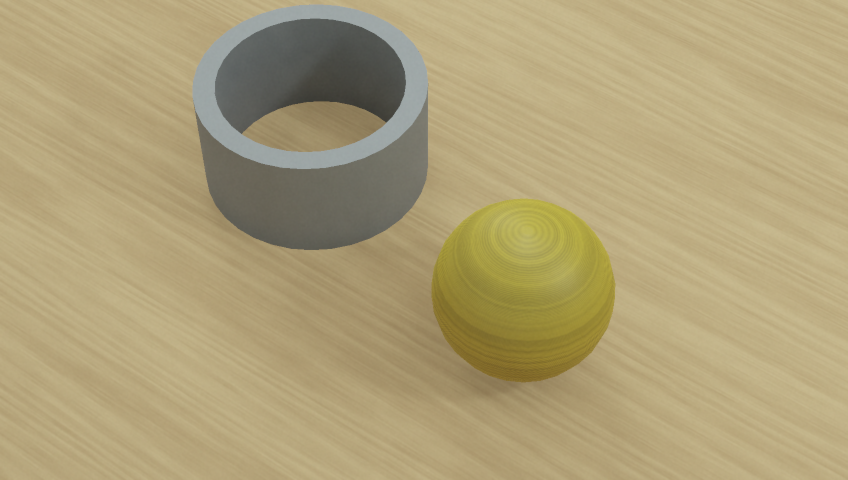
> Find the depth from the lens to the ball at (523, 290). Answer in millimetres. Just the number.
501
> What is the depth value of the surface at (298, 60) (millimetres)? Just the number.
624
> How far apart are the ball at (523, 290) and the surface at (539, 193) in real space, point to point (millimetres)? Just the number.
115
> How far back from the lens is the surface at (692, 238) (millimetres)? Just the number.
594
